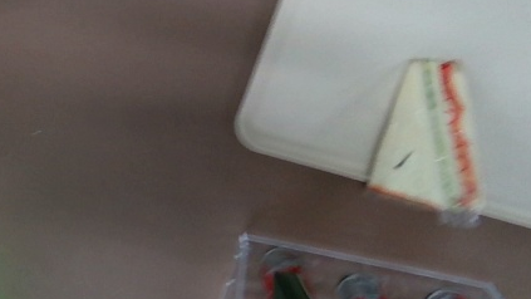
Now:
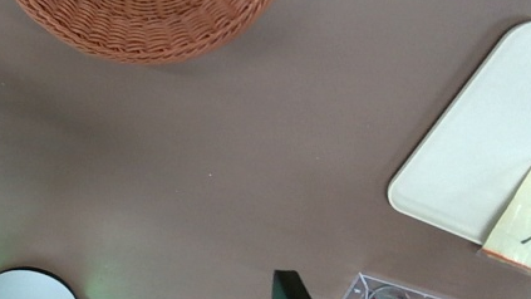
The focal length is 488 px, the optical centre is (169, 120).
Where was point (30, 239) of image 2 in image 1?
out of view
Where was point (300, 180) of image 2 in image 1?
[137, 126]
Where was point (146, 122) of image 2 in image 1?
out of view
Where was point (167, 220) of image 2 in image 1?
[8, 192]
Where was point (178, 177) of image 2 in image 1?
[3, 140]
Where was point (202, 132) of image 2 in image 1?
[11, 82]
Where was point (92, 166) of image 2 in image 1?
out of view
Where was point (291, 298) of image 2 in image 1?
on the gripper
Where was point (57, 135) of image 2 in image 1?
out of view
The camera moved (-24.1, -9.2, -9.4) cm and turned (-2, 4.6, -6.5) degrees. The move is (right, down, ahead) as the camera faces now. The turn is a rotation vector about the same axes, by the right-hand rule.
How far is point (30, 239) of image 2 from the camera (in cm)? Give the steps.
Same point in image 1: out of view, so can't triangulate
Depth ≈ 68.4 cm
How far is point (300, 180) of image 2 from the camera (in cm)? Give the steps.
Same point in image 1: (137, 126)
Lens distortion: small
Corrected for the turn = (137, 126) rotated by (2, -4.6, 6.5) degrees = (98, 103)
Parallax in x = 98 - 300 = -202 px
Pixels from centre = 98 - 169 = -71 px
Depth = (focal length · move right - pixels from centre · move ahead) / parallax = (488 · (-24.1) - (-71) · (-9.4)) / (-202) = (-11760.8 - 667.4) / (-202) = -12428.2 / (-202) = 61.5 cm
